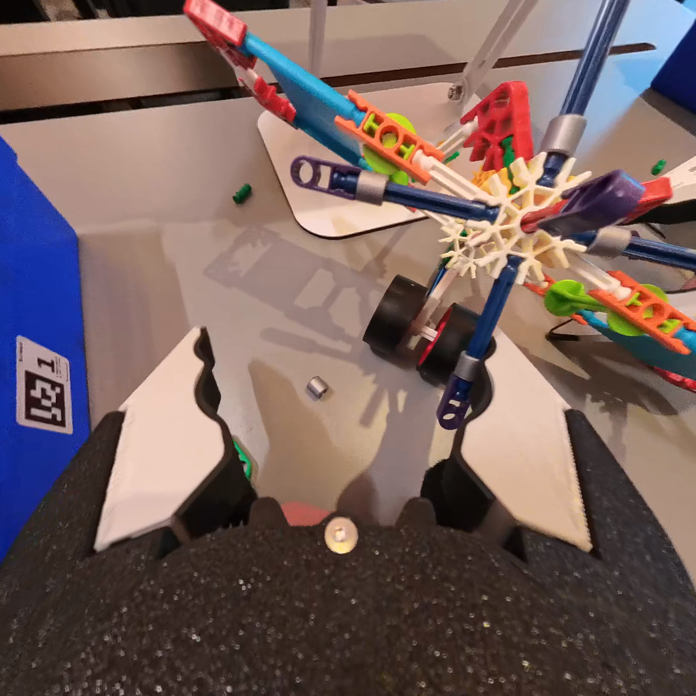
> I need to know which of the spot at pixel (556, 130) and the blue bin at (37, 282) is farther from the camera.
blue bin at (37, 282)
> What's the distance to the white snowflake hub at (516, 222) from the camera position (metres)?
0.088
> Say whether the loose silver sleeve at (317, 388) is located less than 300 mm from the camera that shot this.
Yes.
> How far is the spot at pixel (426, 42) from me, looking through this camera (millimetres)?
348
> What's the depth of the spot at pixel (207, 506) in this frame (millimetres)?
64
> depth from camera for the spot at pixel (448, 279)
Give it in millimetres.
152
